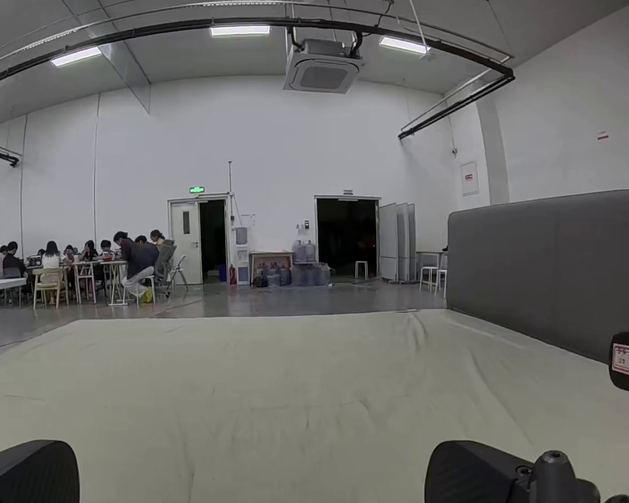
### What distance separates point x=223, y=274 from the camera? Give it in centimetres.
730 centimetres.

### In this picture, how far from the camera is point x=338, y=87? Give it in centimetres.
446 centimetres.

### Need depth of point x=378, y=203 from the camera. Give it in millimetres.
7846 millimetres.

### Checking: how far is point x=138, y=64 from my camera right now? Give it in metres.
5.55 metres.

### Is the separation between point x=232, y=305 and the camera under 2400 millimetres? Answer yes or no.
No.

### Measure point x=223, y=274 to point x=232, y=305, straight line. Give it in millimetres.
2932 millimetres.

